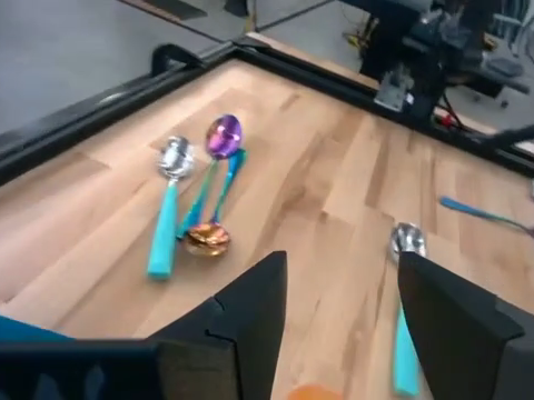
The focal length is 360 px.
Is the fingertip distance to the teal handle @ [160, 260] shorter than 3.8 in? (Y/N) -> N
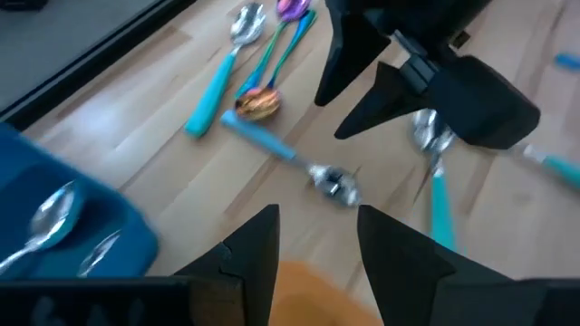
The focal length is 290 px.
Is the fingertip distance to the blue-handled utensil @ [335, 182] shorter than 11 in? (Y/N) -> Y
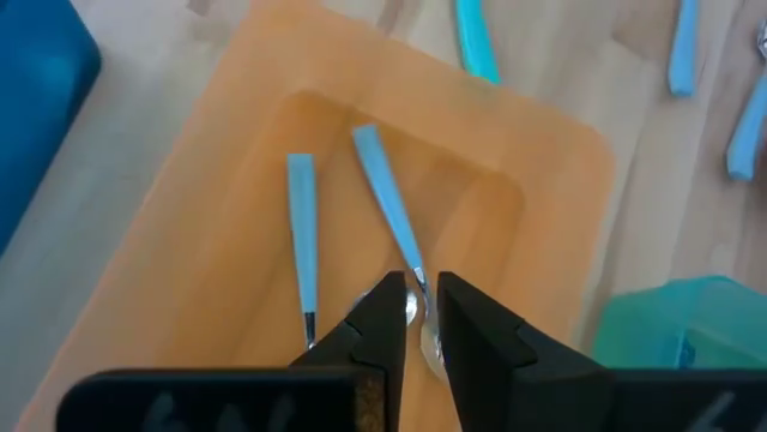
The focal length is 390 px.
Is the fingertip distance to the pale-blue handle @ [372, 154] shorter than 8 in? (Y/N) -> Y
